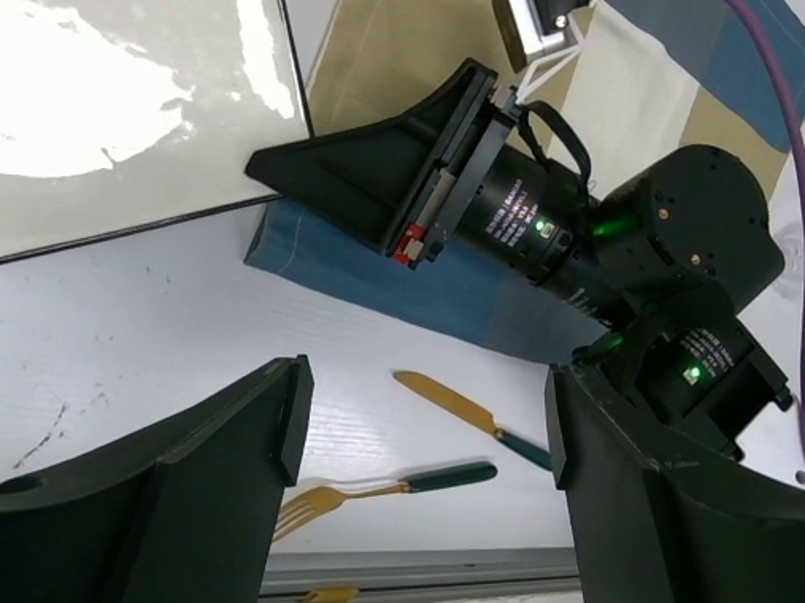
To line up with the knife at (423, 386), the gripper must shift left.
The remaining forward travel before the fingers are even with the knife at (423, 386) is 0.159 m.
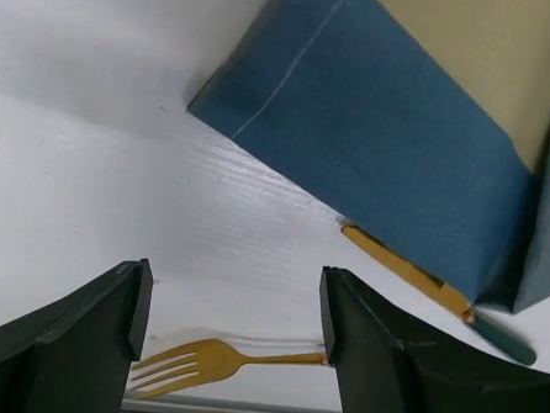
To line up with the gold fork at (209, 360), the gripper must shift left.
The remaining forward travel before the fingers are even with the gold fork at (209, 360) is 0.023 m.
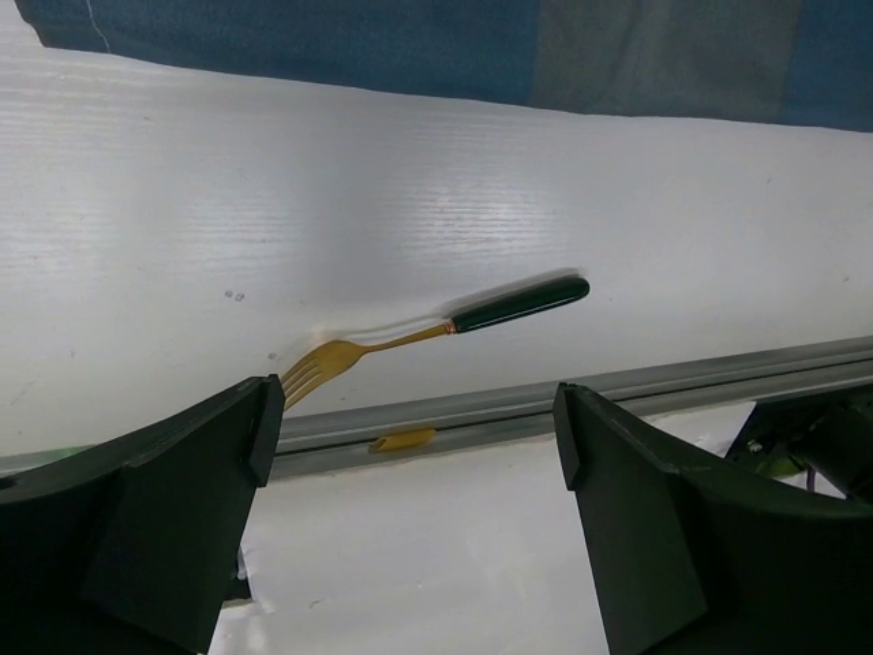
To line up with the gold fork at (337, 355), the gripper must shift left.
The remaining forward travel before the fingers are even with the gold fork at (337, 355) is 0.088 m.
